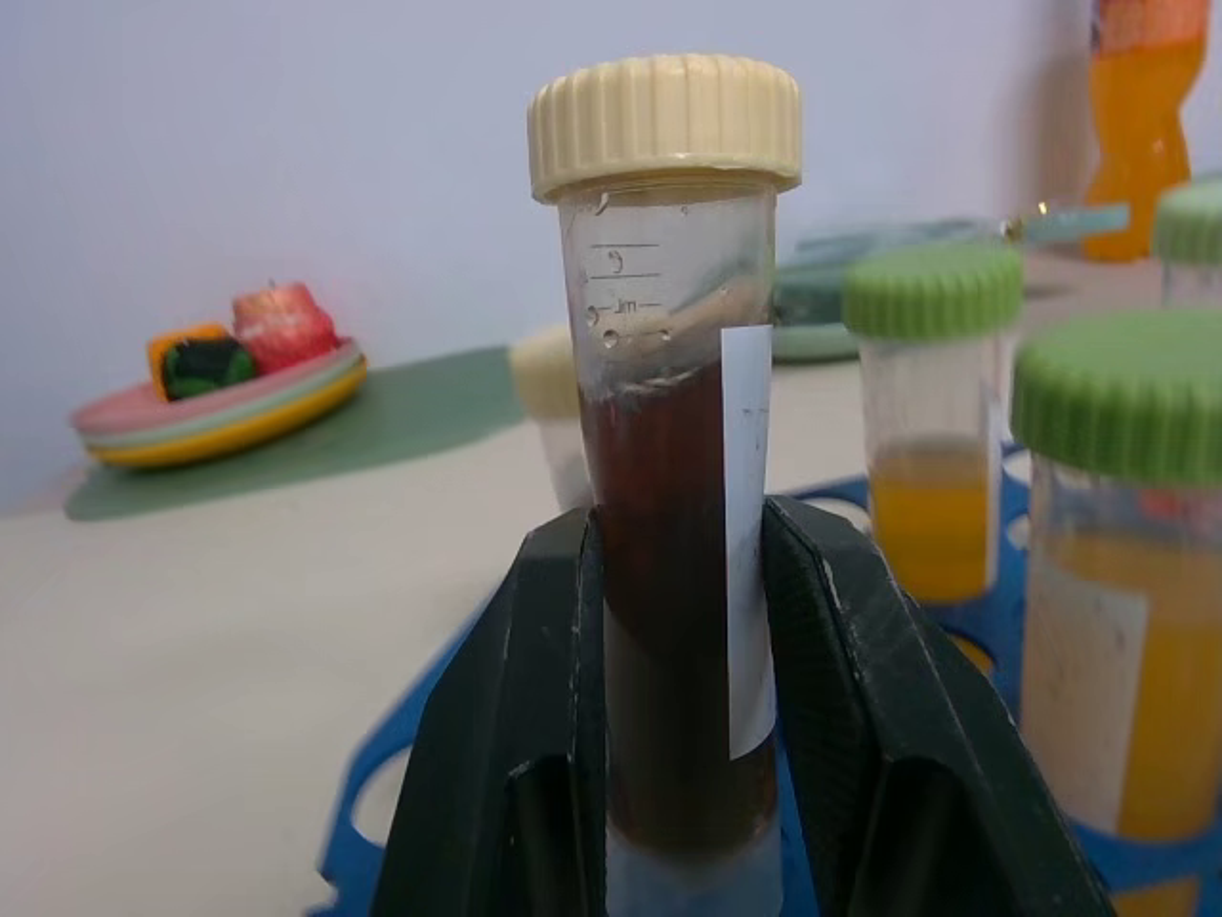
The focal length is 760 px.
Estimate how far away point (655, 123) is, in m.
0.076
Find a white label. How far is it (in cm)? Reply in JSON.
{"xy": [745, 344], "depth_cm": 8.6}
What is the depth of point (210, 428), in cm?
46.4
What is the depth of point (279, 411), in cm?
48.4
